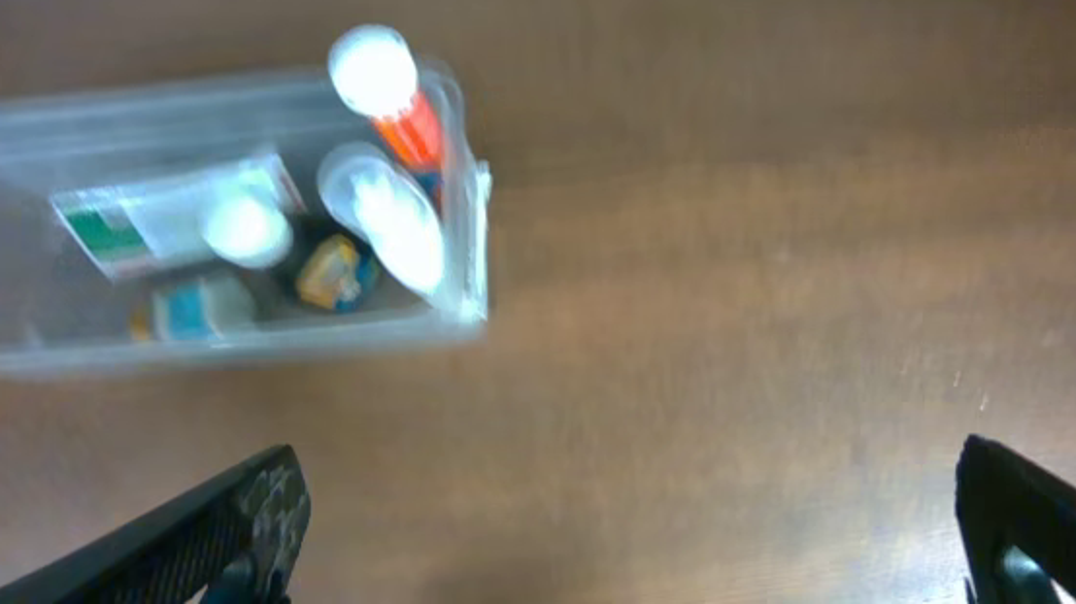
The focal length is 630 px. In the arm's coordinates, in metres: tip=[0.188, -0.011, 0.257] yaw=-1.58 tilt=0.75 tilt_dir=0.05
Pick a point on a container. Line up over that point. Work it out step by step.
Container: pixel (78, 140)
Where the gripper would land: (634, 466)
Gap right in the picture ≈ -0.320 m
Gap up in the picture ≈ 0.175 m
Picture right, in the arm's axes = (cos(yaw), sin(yaw)) = (cos(-1.58), sin(-1.58)) = (-0.009, -1.000)
Picture up, in the arm's axes = (-sin(yaw), cos(yaw)) = (1.000, -0.009)
Move = gap right × picture right + gap up × picture up = -0.320 × (-0.009, -1.000) + 0.175 × (1.000, -0.009) = (0.178, 0.318) m
Target = tip + move = (0.188, -0.011) + (0.178, 0.318) = (0.366, 0.307) m
Distance to move = √(0.178² + 0.318²) = 0.364 m
Lined up before moving (within 0.02 m)? 0.364 ≥ 0.02, so no
